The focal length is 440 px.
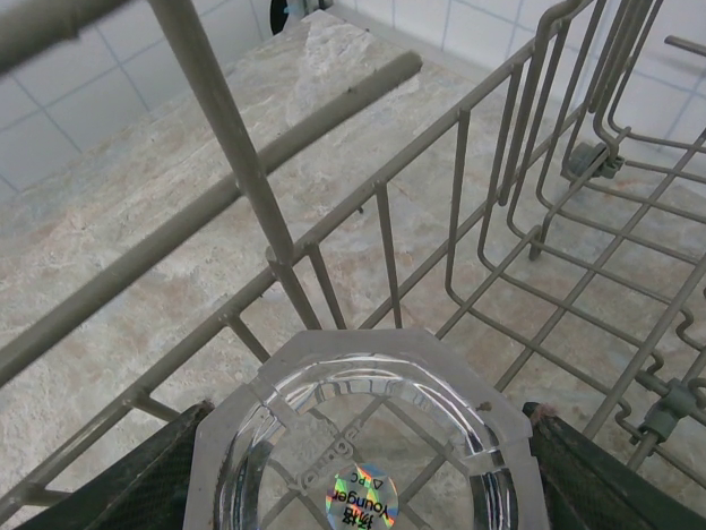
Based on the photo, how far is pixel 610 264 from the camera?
0.28m

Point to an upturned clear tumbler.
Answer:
(359,459)

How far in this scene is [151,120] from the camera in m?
0.43

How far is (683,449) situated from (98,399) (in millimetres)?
337

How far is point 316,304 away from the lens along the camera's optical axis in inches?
11.67

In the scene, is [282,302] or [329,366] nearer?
[329,366]

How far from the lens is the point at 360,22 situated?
19.59 inches

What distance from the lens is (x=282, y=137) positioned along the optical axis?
83 mm

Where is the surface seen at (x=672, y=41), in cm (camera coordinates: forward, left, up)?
(28.3, -20.8, 14.5)

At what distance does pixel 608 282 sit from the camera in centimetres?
27.8

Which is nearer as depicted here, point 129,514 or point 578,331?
point 129,514

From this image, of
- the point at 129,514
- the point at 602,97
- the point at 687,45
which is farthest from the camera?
the point at 687,45

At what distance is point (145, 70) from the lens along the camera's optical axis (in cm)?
46.5

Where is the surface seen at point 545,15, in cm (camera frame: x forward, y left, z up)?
(14.4, -6.3, 8.2)

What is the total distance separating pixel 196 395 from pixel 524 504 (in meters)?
0.24

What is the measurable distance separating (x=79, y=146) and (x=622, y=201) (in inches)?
19.88

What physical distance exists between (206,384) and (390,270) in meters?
0.16

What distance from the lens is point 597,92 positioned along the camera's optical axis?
9.63 inches
